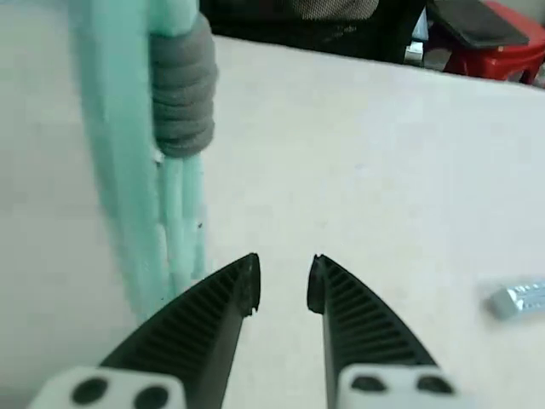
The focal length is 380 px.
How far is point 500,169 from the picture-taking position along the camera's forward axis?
1.042ft

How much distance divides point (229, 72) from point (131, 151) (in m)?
0.304

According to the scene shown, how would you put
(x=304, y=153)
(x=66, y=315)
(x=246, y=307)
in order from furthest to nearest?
(x=304, y=153) → (x=66, y=315) → (x=246, y=307)

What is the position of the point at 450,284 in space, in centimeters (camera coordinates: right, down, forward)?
(10.8, 5.0, 24.5)

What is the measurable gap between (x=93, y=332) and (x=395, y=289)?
0.175 meters

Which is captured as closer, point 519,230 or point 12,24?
point 519,230

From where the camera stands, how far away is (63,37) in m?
0.377

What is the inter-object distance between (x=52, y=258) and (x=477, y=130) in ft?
1.139

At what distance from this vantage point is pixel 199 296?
11.1cm

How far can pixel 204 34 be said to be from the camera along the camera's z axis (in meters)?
0.085

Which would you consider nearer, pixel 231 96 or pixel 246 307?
pixel 246 307

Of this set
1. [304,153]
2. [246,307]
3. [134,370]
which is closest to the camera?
[134,370]

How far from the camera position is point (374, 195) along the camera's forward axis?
285mm

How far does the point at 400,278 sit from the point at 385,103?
0.183 metres

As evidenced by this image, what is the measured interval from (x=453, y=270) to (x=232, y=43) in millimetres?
302

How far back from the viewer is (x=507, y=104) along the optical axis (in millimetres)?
376

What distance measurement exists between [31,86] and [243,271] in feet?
1.017

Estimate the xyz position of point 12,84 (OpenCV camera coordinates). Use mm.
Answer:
(-229, -102, 326)

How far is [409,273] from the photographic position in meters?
0.247

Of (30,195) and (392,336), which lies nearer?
(392,336)

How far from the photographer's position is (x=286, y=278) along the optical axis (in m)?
0.236

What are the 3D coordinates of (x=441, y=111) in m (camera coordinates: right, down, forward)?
(0.149, -0.087, 0.359)

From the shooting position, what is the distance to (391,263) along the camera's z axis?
0.250m
